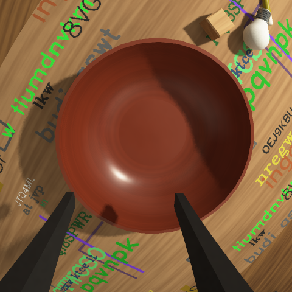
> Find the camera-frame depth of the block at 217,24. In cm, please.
About 17.6cm
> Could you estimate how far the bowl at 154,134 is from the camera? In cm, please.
About 21.3cm
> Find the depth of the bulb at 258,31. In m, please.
About 0.175m
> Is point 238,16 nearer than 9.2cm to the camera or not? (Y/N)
N
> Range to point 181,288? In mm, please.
About 276mm
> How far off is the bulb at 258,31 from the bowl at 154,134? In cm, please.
About 13.4cm
